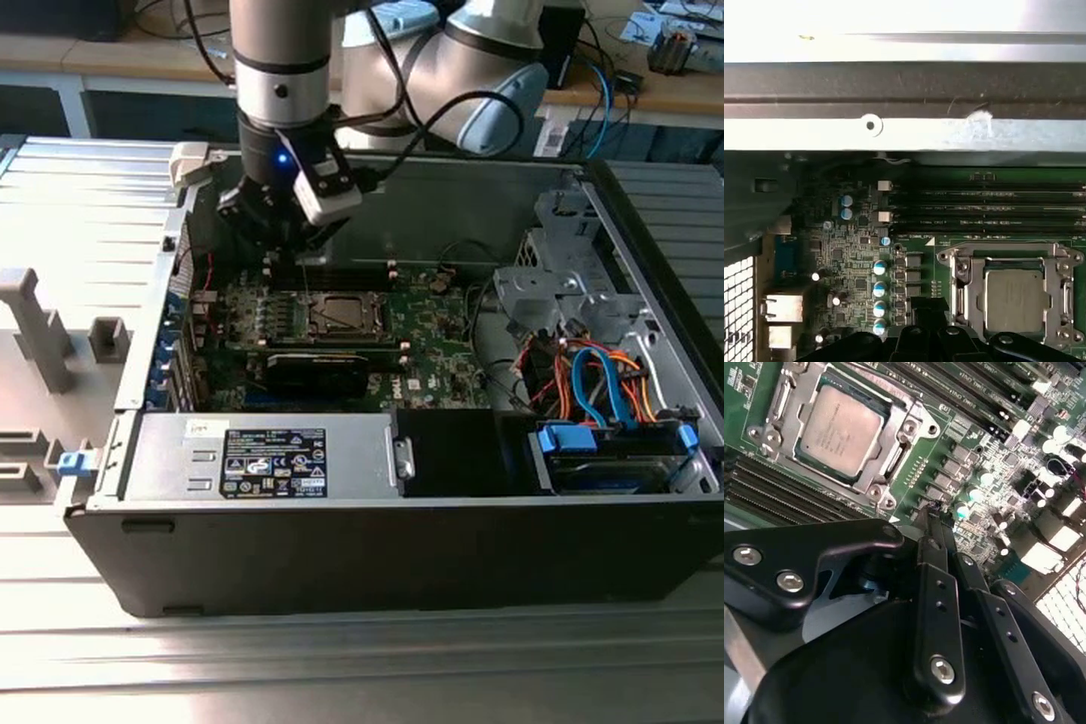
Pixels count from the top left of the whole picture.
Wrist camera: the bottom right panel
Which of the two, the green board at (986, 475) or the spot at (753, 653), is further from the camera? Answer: green board at (986, 475)
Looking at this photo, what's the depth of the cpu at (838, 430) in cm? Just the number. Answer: 17.5
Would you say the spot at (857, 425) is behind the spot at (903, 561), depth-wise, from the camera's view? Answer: Yes
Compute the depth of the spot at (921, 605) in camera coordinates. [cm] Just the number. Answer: 8.1
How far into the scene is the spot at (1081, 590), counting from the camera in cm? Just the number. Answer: 17.3
